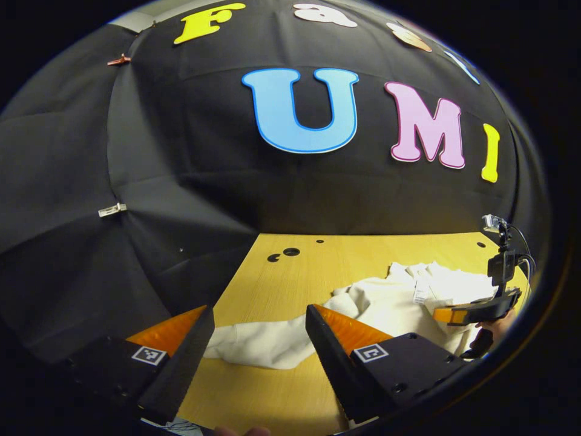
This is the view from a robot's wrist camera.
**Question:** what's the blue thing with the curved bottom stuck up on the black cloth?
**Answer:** it's a cutout of the letter u.

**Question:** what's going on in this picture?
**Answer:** a gripper with orange-lined fingers is held over a wooden table where a cream piece of clothing is spread out, with another gripper at the right and a black cloth wall with colorful letters behind.

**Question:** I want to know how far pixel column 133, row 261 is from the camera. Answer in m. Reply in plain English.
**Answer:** That's 0.464 meters.

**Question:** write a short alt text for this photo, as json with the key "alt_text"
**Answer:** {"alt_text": "fisheye view of grippers over a wooden table with a cream garment, in front of a black cloth backdrop with colorful letters"}

